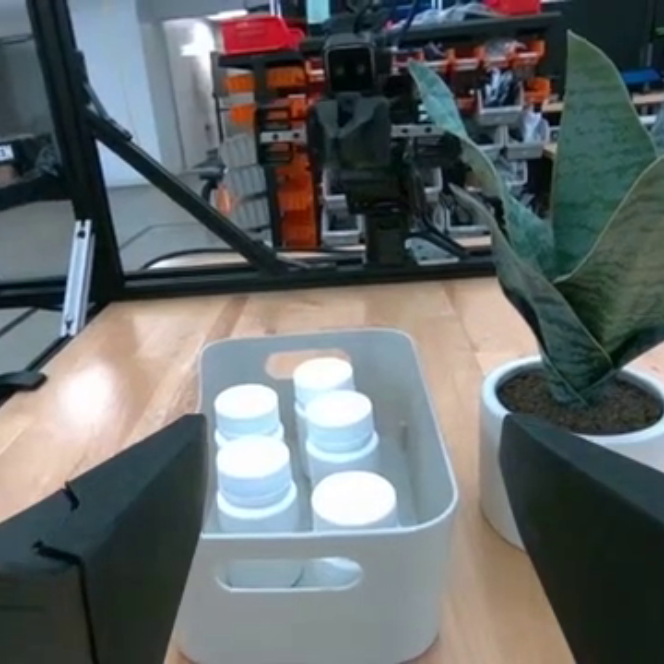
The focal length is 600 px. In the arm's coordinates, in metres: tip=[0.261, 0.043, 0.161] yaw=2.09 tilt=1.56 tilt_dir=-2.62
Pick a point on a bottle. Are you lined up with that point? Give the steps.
Bottle: pixel (342, 436)
Going straight down, the gripper lands: below the picture
Error right in the picture: about 0.002 m
Error up in the picture: about 0.175 m
Picture right, in the arm's axes = (cos(yaw), sin(yaw)) = (cos(2.09), sin(2.09)) = (-0.496, 0.868)
Picture up, in the arm's axes = (-sin(yaw), cos(yaw)) = (-0.868, -0.496)
Move = error right * picture right + error up * picture up = 0.002 * (-0.496, 0.868) + 0.175 * (-0.868, -0.496) = (-0.153, -0.085) m
Target = tip + move = (0.261, 0.043) + (-0.153, -0.085) = (0.108, -0.042) m
Distance to move = sqrt((-0.153)^2 + (-0.085)^2) = 0.175 m
Lined up (within 0.02 m)? 0.175 >= 0.02, so no
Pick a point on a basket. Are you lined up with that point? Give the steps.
Basket: pixel (367, 624)
Going straight down, the gripper lands: below the picture
Error right in the picture: about 0.004 m
Error up in the picture: about 0.084 m
Picture right, in the arm's axes = (cos(yaw), sin(yaw)) = (cos(2.09), sin(2.09)) = (-0.496, 0.868)
Picture up, in the arm's axes = (-sin(yaw), cos(yaw)) = (-0.868, -0.496)
Move = error right * picture right + error up * picture up = 0.004 * (-0.496, 0.868) + 0.084 * (-0.868, -0.496) = (-0.075, -0.038) m
Target = tip + move = (0.261, 0.043) + (-0.075, -0.038) = (0.186, 0.005) m
Distance to move = sqrt((-0.075)^2 + (-0.038)^2) = 0.084 m
Lined up (within 0.02 m)? 0.084 >= 0.02, so no
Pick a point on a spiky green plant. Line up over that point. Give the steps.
Spiky green plant: pixel (613, 270)
Going straight down, the gripper lands: below the picture
Error right in the picture: about 0.113 m
Error up in the picture: about 0.131 m
Picture right, in the arm's axes = (cos(yaw), sin(yaw)) = (cos(2.09), sin(2.09)) = (-0.496, 0.868)
Picture up, in the arm's axes = (-sin(yaw), cos(yaw)) = (-0.868, -0.496)
Move = error right * picture right + error up * picture up = 0.113 * (-0.496, 0.868) + 0.131 * (-0.868, -0.496) = (-0.170, 0.033) m
Target = tip + move = (0.261, 0.043) + (-0.170, 0.033) = (0.091, 0.076) m
Distance to move = sqrt((-0.170)^2 + 0.033^2) = 0.173 m
Already lined up (within 0.02 m)? 0.173 >= 0.02, so no
